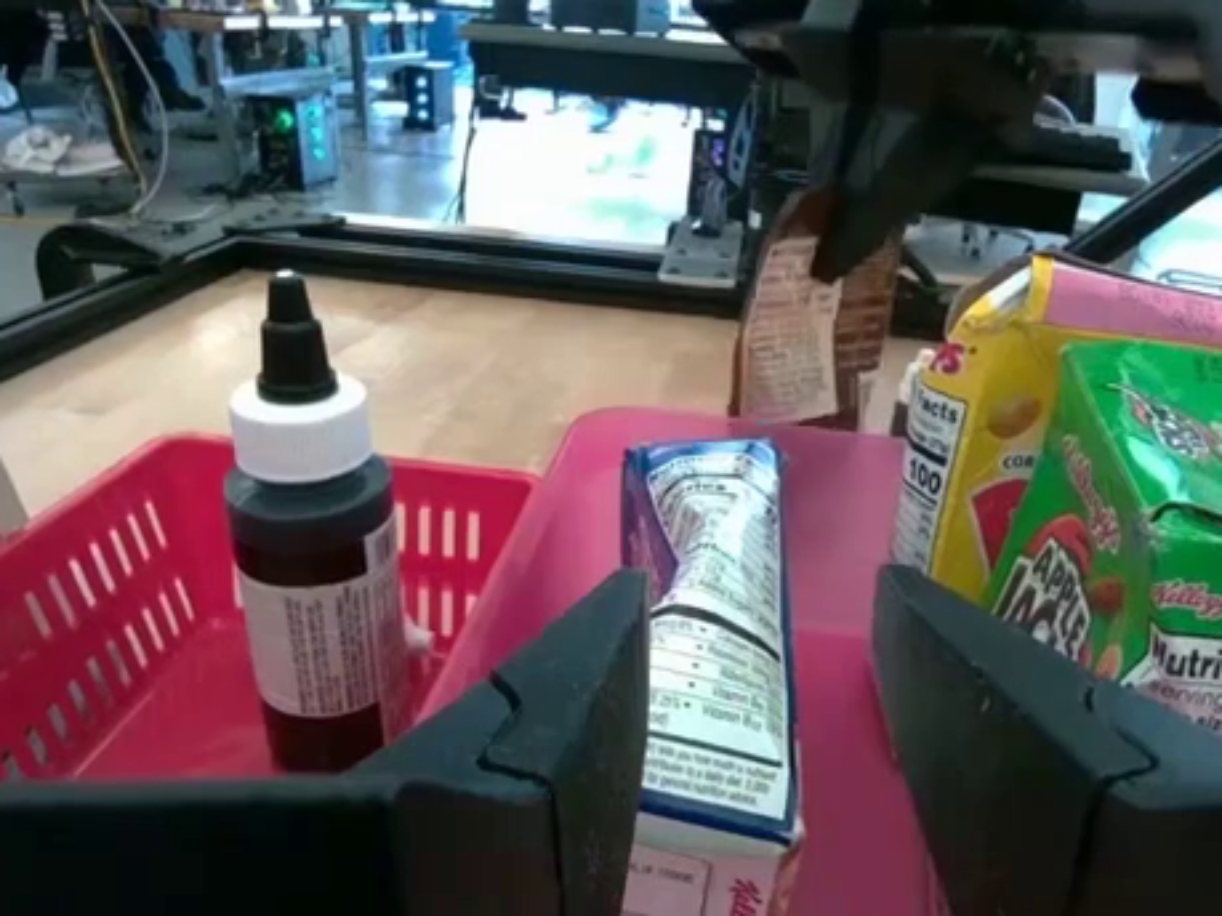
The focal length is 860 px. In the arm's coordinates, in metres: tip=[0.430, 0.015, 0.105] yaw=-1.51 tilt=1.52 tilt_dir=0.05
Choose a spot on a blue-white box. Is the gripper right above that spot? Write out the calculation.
Blue-white box: at (704, 656)
Where the gripper would land: (730, 799)
Offset right in the picture ≈ -0.005 m
Offset up in the picture ≈ 0.022 m
Picture right, in the arm's axes = (cos(yaw), sin(yaw)) = (cos(-1.51), sin(-1.51)) = (0.061, -0.998)
Picture up, in the arm's axes = (-sin(yaw), cos(yaw)) = (0.998, 0.061)
Move = offset right * picture right + offset up * picture up = -0.005 * (0.061, -0.998) + 0.022 * (0.998, 0.061) = (0.022, 0.006) m
New position = tip + move = (0.430, 0.015) + (0.022, 0.006) = (0.452, 0.021) m
Length of the move = sqrt(0.022^2 + 0.006^2) = 0.023 m
Lined up (within 0.02 m)? 0.023 >= 0.02, so no
